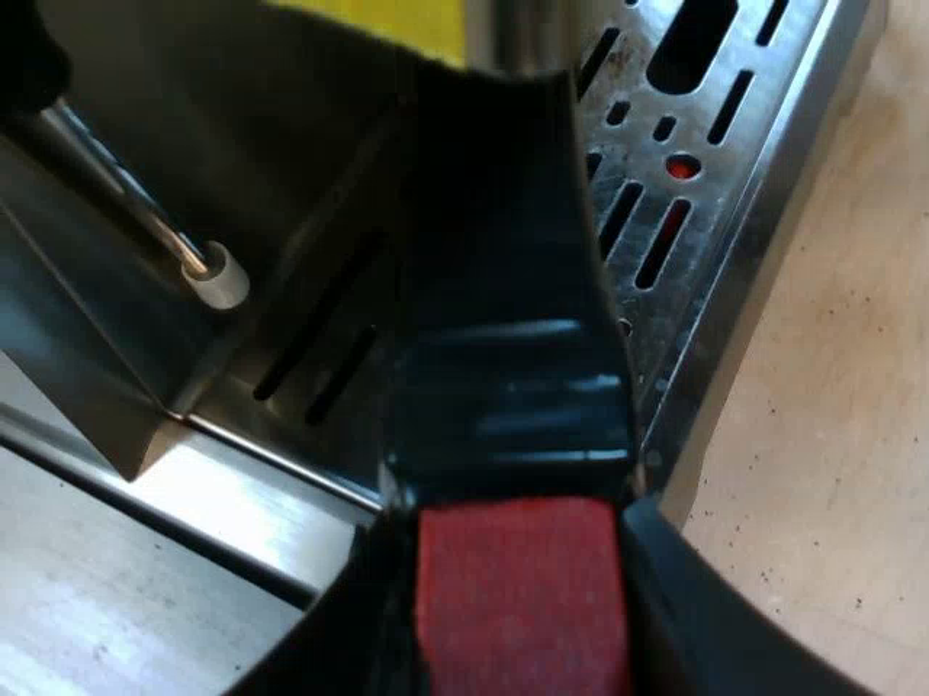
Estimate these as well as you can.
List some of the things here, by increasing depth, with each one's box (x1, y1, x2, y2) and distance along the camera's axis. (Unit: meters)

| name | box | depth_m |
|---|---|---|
| espresso machine | [0, 0, 887, 693] | 0.091 |
| metal drip tray | [189, 0, 885, 509] | 0.282 |

